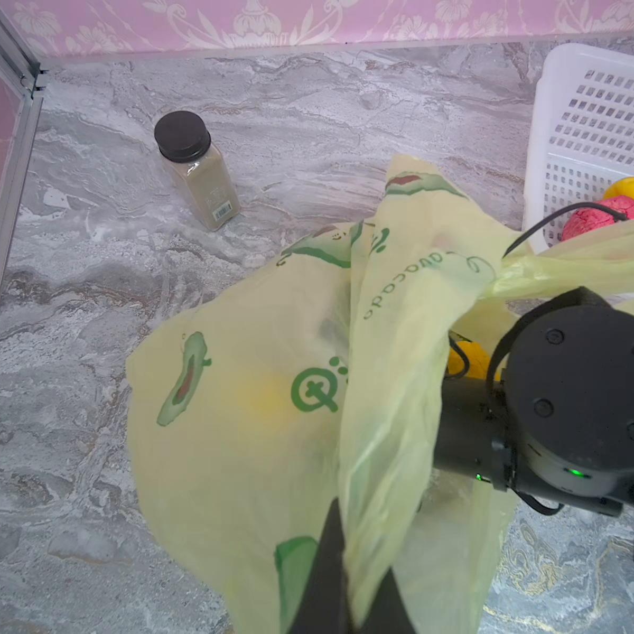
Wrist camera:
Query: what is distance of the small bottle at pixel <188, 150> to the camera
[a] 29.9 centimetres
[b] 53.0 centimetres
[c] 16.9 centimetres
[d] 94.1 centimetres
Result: [a]
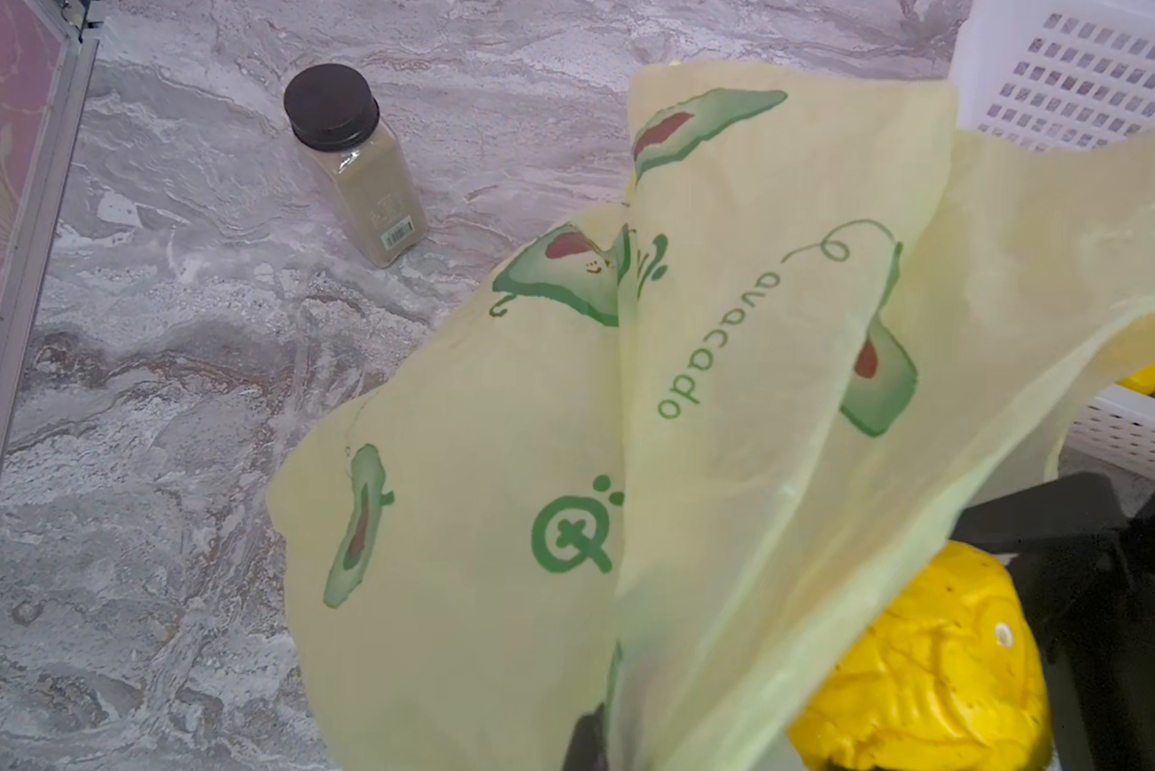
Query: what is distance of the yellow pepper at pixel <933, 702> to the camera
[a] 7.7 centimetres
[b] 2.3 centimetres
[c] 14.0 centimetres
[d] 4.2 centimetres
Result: [c]
